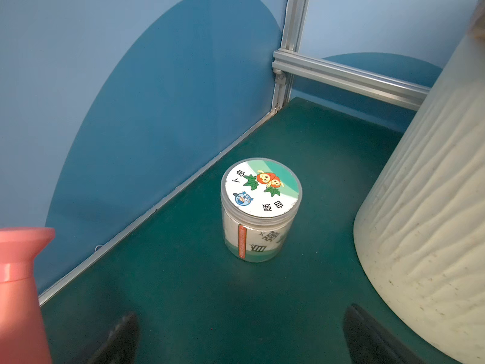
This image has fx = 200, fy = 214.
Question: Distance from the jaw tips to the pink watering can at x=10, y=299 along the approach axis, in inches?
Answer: about 0.9 inches

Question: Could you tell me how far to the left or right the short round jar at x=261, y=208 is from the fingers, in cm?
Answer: 2.2 centimeters to the right

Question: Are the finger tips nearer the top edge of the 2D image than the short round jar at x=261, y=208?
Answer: no

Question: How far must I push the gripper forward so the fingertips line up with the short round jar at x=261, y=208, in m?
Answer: about 0.101 meters

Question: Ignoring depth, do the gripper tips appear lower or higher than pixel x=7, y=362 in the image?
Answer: higher

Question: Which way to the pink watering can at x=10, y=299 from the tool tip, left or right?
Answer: left

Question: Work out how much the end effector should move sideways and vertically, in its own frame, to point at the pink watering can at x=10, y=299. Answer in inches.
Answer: 5.6 inches to the left / 0.9 inches down

